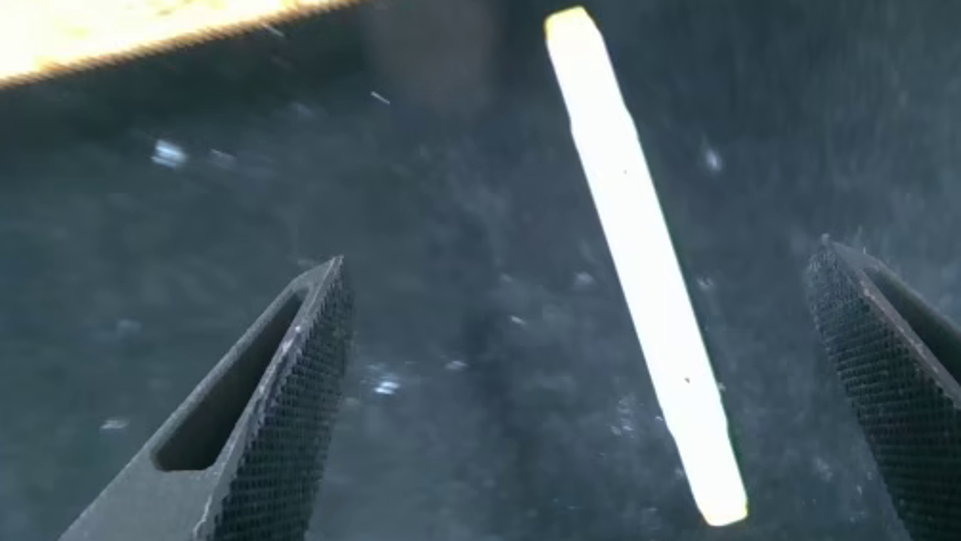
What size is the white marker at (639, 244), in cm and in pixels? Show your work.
Real size ≈ 15.7 cm
Edges: (565, 12), (729, 522)
Size in the image = √((729 - 565)² + (522 - 12)²) = 536 px
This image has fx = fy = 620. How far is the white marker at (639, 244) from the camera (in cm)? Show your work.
Depth = focal length × real size / size in the image = 620 × 15.7 / 536 = 18.2 cm
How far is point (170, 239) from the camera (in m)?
0.177
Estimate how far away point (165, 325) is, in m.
0.178
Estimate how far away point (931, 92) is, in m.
0.188
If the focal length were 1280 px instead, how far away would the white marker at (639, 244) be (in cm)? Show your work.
Depth = focal length × real size / size in the image = 1280 × 15.7 / 536 = 37.5 cm
